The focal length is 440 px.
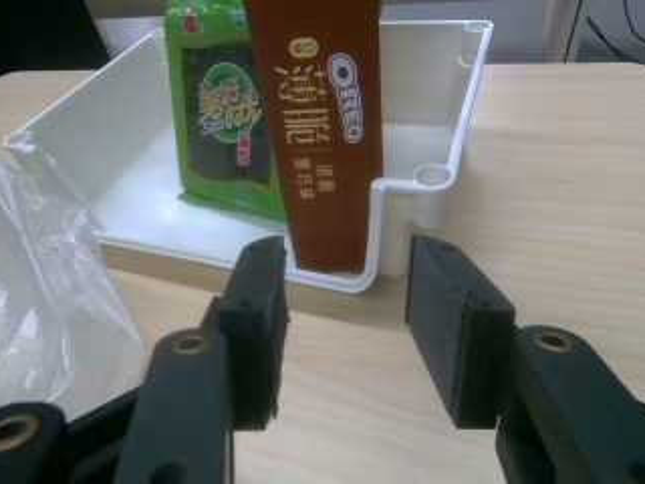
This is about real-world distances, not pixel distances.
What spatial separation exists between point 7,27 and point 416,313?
1.614m

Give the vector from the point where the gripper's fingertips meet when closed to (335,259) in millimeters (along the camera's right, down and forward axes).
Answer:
(2, 3, 140)

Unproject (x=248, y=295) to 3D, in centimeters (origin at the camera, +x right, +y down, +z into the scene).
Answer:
(-1.3, 0.9, 7.7)

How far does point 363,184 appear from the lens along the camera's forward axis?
219 millimetres

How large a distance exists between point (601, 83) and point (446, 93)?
0.144 meters

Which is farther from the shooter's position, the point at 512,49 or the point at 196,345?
the point at 512,49

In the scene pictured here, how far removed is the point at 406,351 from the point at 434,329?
149 mm

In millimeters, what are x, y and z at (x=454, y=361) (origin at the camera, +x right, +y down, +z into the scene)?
(23, 21, 78)

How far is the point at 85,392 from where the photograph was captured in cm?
20.7

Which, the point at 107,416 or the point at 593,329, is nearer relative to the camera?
the point at 107,416

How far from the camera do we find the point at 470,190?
308 millimetres

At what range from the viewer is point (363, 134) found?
202 mm

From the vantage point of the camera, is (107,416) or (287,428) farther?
(287,428)

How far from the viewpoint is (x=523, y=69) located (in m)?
0.410

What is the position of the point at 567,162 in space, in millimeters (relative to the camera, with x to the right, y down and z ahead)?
(173, -56, 314)

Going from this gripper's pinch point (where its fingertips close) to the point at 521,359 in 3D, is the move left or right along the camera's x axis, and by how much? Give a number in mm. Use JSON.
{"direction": "right", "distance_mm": 26}

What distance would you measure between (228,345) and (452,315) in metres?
0.039

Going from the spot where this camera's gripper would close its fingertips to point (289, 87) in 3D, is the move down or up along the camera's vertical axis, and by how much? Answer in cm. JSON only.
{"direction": "up", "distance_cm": 7.5}

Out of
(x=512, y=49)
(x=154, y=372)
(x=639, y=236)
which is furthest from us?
(x=512, y=49)

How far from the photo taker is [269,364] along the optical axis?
0.075 metres

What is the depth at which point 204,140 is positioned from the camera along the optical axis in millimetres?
308

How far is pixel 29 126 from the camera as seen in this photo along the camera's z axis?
29.7 cm

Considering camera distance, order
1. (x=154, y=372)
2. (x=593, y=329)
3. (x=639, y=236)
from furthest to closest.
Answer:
(x=639, y=236) → (x=593, y=329) → (x=154, y=372)

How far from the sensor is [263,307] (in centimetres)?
7.4

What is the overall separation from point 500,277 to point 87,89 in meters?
0.330

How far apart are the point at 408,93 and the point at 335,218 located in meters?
0.174

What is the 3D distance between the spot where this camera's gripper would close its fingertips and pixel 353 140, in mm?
107
